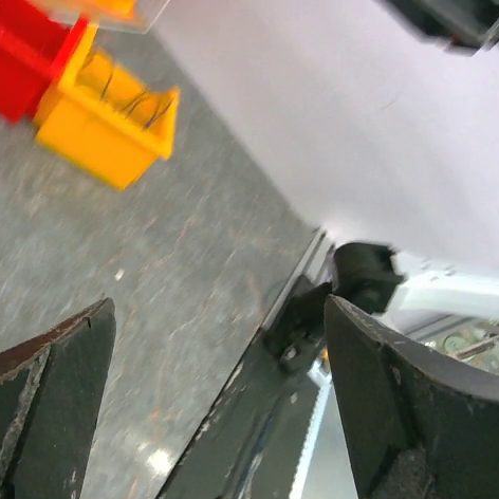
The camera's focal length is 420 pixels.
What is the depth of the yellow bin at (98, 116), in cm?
36.9
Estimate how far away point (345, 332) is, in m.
0.123
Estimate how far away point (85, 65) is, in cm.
48.0
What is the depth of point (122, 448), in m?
0.305
